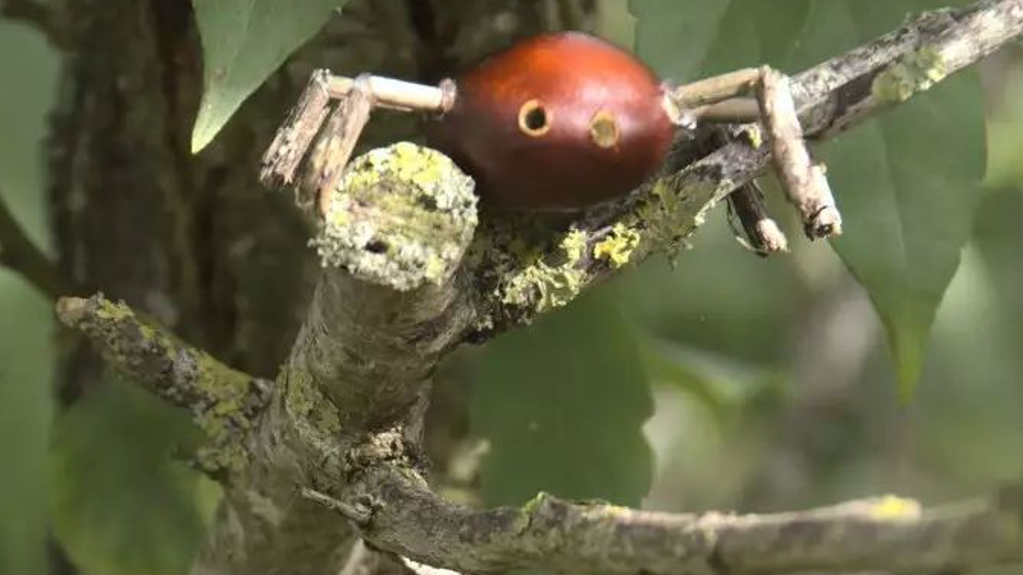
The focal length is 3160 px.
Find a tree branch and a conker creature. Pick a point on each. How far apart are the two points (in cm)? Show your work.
Tree branch: pixel (302, 426), depth ≈ 38.0 cm
Conker creature: pixel (554, 131), depth ≈ 37.1 cm
Gap in the image plane ≈ 4.5 cm
Depth gap = 38.0 − 37.1 = 0.9 cm
Distance = √(gap in the image plane² + depth gap²) = √(4.5² + 0.9²) = 4.6 cm
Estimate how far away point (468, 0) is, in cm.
44.9
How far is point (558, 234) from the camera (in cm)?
38.5
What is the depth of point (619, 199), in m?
0.38
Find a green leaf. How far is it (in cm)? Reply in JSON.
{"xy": [834, 6], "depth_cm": 43.2}
